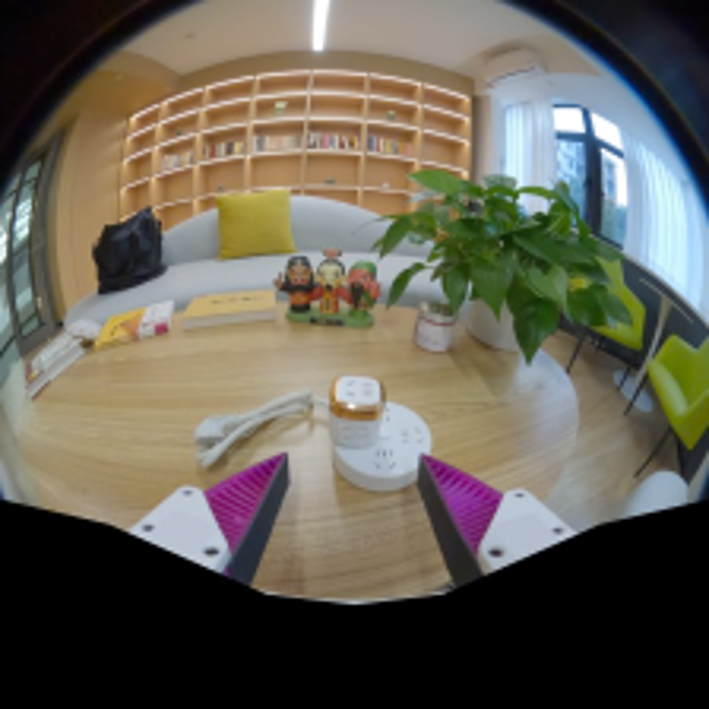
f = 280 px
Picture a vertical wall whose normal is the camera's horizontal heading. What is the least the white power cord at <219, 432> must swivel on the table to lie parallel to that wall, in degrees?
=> 48
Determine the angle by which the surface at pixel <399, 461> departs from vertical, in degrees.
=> 87
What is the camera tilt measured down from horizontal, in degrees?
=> 32
